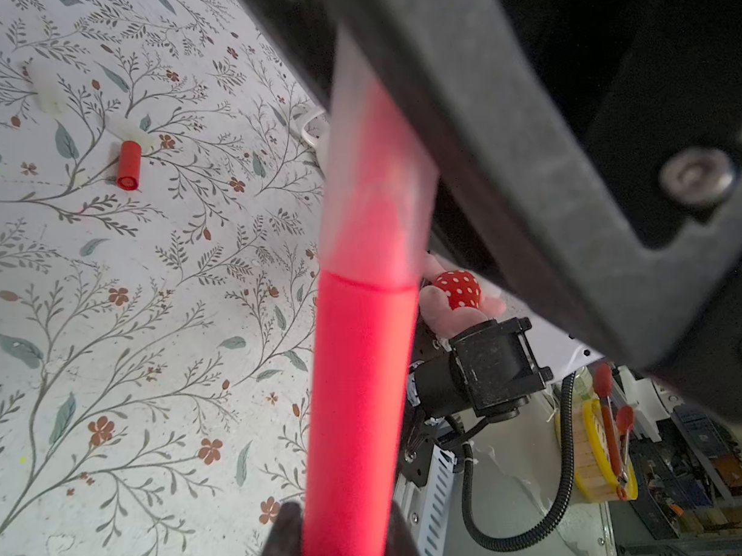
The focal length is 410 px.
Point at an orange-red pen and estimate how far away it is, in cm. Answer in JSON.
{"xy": [355, 408], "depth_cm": 6.1}
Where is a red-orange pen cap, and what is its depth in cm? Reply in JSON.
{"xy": [128, 166], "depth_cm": 33.1}
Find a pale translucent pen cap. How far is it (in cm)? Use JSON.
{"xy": [377, 181], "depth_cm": 5.2}
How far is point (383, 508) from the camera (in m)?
0.07
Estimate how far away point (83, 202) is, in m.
0.30
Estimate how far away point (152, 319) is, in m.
0.31
